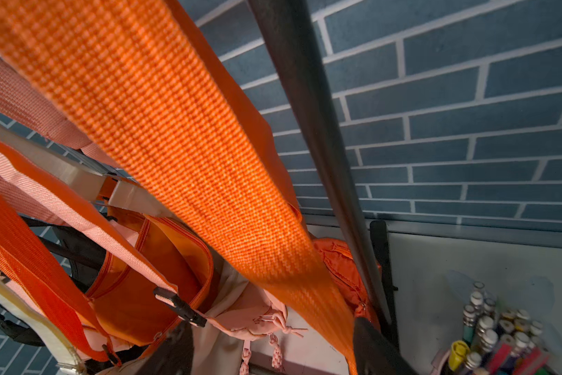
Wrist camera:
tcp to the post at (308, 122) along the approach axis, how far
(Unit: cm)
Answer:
around 2.9 centimetres
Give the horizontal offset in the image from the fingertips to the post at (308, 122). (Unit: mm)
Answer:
right by 15 millimetres
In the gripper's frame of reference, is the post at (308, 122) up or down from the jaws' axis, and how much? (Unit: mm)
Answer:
up by 71 millimetres
